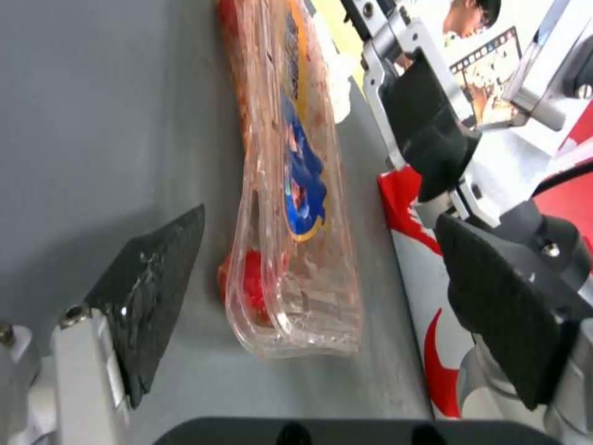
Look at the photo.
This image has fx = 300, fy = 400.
If you measured from the camera, would pixel (94, 136) or pixel (179, 149) be closer?
pixel (94, 136)
Work out how far pixel (173, 154) is from the camera's viewpoint. Answer in cm. Just the number.
15.0
What's the camera depth reading for pixel (372, 237) (cm)? Just the number.
35.7
Find the depth of pixel (246, 262). Answer in cm. Just the number.
13.2
Estimate how far pixel (185, 404) lies from pixel (138, 138) in the physical scene. Answer in cm. Just the number.
9.0
Next, the distance between pixel (372, 237) and pixel (173, 154). Answer in cm. Just the number.
25.9
Estimate the camera's range to pixel (185, 404). Answer in cm. Just the number.
11.8
Estimate the distance that separates pixel (94, 136) and pixel (246, 262). Answer in cm. Just the number.
7.3
